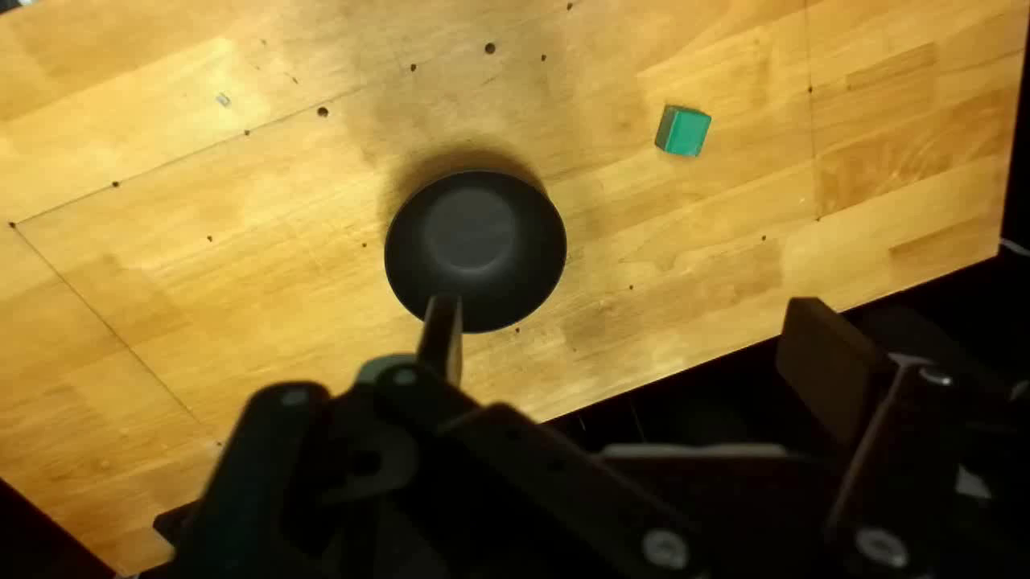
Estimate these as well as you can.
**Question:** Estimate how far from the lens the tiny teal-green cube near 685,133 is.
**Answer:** The depth is 56.4 cm.

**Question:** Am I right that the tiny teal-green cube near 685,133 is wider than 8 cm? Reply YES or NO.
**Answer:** NO

